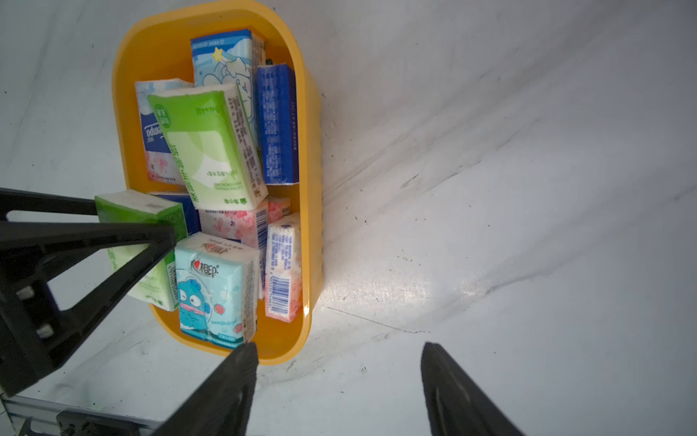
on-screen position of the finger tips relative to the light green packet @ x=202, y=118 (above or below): Below
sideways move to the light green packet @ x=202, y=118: Left: 8 centimeters
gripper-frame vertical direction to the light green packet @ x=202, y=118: Up
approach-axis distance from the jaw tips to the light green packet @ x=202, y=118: 9 centimeters
